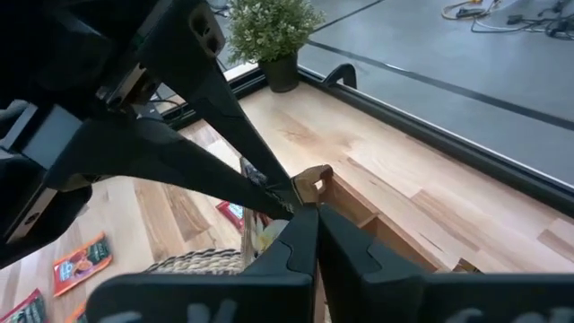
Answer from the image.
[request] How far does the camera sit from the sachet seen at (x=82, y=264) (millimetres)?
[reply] Around 391 millimetres.
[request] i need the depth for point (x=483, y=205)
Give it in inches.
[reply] 13.1 inches from the camera.
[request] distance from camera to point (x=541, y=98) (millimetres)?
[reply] 1764 millimetres or so.
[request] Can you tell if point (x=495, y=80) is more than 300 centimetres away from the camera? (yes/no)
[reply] No
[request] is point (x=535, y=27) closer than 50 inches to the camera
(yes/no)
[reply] No
